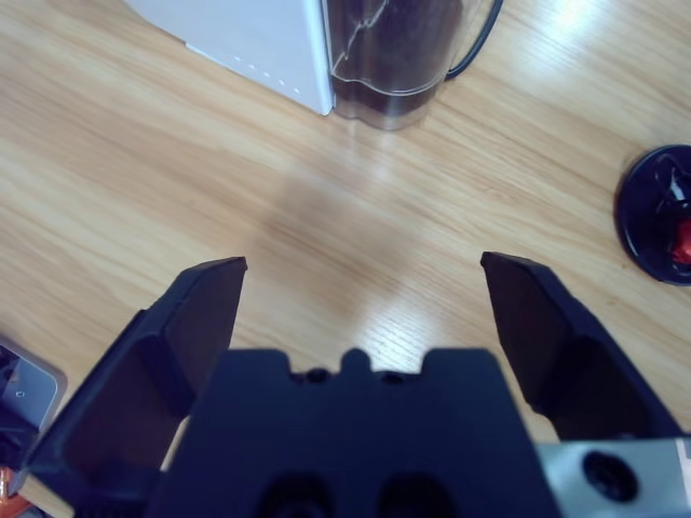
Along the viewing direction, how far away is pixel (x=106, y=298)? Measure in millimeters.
240 millimeters.

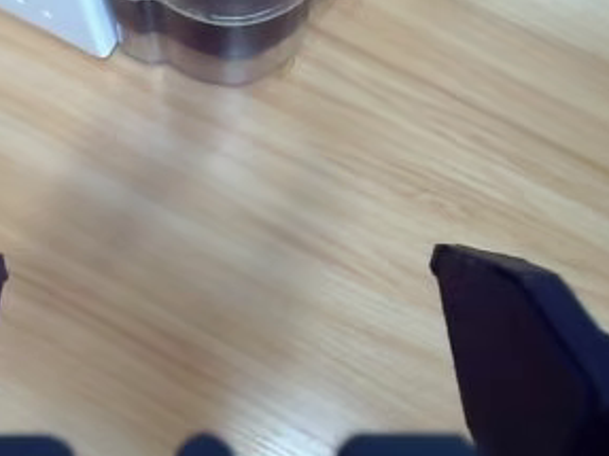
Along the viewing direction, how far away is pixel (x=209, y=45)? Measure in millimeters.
227 millimeters.

